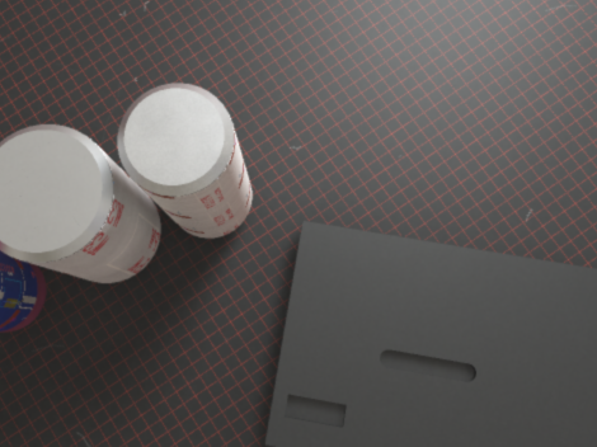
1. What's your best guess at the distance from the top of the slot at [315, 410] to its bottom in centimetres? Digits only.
0.4
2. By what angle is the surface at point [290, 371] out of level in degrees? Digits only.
0
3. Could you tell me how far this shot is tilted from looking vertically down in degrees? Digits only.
10
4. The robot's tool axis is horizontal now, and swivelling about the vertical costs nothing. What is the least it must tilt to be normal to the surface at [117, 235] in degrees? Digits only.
0
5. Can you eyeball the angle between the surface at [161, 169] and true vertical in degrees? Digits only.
90
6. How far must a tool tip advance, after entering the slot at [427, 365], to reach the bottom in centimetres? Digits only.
0.4
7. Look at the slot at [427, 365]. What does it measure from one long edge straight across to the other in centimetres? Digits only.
1.0
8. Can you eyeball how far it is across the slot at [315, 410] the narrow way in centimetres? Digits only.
1.3
